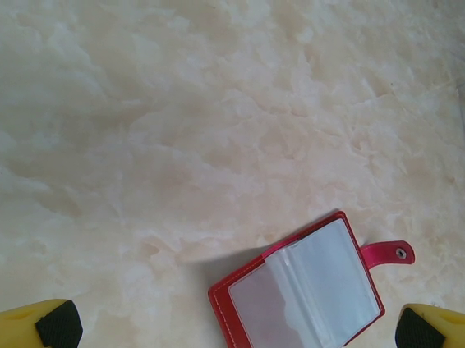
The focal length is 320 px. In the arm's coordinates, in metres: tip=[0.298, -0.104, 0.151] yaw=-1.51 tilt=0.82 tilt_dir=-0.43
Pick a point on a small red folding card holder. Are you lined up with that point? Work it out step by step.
Small red folding card holder: pixel (293, 305)
Where the gripper would land, going straight down: (142, 296)
Gap right in the image ≈ 0.113 m
Gap up in the image ≈ -0.009 m
Image right, in the arm's axes = (cos(yaw), sin(yaw)) = (cos(-1.51), sin(-1.51)) = (0.061, -0.998)
Image up, in the arm's axes = (-sin(yaw), cos(yaw)) = (0.998, 0.061)
Move = gap right · image right + gap up · image up = 0.113 · (0.061, -0.998) + (-0.009) · (0.998, 0.061) = (-0.002, -0.113) m
Goal = tip + move = (0.298, -0.104) + (-0.002, -0.113) = (0.296, -0.217) m
Length of the move = √((-0.002)² + (-0.113)²) = 0.113 m
Lined up (within 0.02 m)? 0.113 ≥ 0.02, so no
